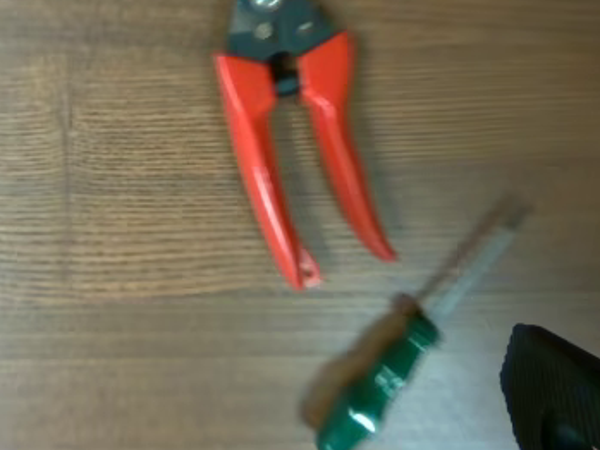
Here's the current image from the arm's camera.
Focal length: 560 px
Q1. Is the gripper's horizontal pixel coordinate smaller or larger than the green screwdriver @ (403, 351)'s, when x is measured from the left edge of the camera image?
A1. smaller

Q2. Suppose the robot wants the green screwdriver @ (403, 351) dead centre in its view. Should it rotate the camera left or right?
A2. right

